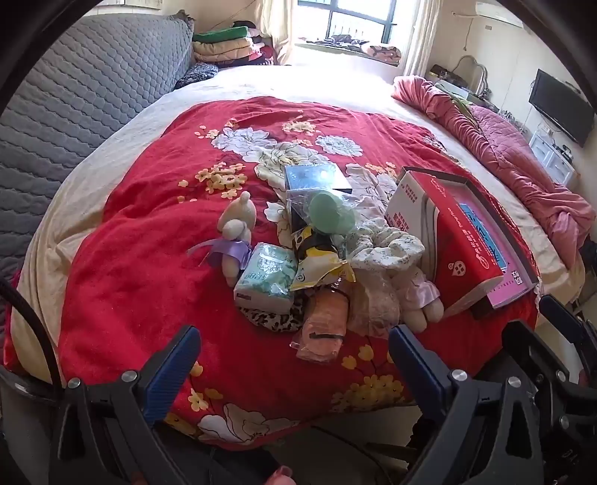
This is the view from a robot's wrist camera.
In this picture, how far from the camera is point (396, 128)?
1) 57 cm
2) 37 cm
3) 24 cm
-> 1
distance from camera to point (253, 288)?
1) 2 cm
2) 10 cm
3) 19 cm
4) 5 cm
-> 3
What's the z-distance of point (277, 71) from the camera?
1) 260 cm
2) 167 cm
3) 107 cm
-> 3
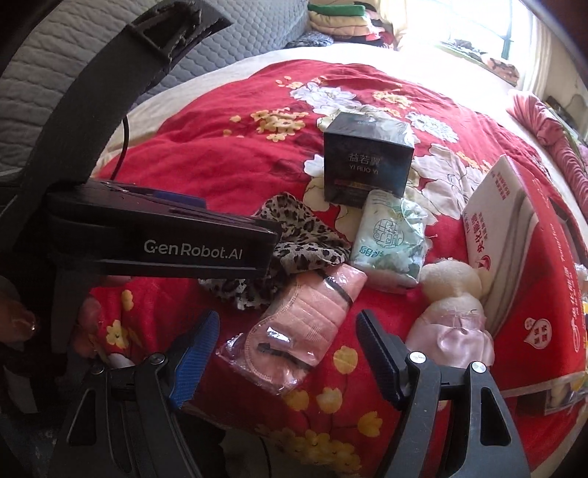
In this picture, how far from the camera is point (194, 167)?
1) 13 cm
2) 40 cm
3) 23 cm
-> 3
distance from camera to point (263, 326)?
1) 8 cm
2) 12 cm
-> 2
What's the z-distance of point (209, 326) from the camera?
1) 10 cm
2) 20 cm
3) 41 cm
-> 1
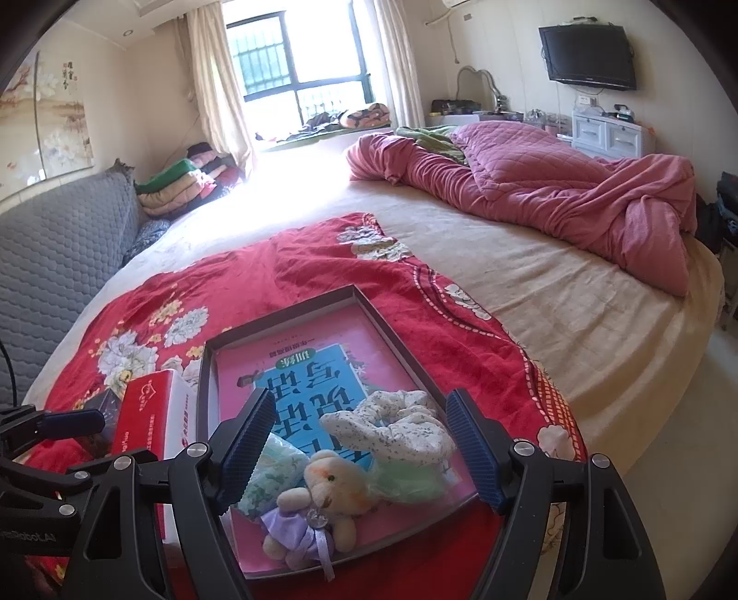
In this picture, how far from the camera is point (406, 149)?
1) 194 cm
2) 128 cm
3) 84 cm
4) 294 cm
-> 3
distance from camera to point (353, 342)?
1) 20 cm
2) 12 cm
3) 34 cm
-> 3
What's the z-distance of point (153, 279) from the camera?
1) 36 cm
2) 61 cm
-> 2
